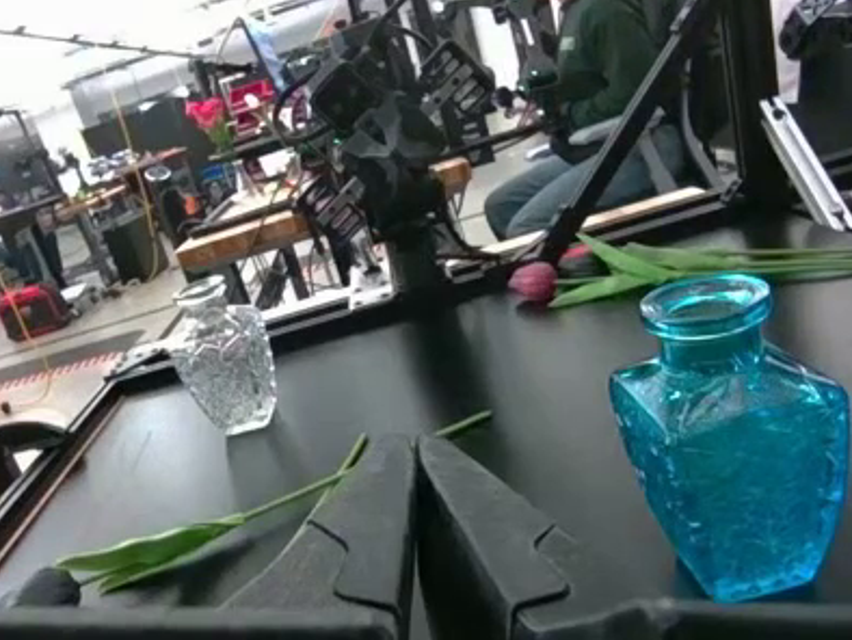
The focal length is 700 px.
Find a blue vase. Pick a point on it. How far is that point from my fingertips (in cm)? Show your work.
Where the fingertips would meet: pixel (419, 472), depth ≈ 11.0 cm
Blue vase: pixel (731, 416), depth ≈ 25.1 cm
Ahead = object depth - fingertip depth = 25.1 - 11.0 = 14.1 cm
Right of the fingertips ≈ 12.6 cm
Down from the fingertips ≈ 0.5 cm
Straight-line distance = sqrt(ahead^2 + right^2 + down^2) = sqrt(14.1^2 + 12.6^2 + 0.5^2) = 18.9 cm
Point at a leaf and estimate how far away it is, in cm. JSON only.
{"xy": [621, 282], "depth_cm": 62.6}
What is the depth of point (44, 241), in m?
5.30
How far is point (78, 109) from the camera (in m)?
5.19
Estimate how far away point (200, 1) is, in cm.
506.3
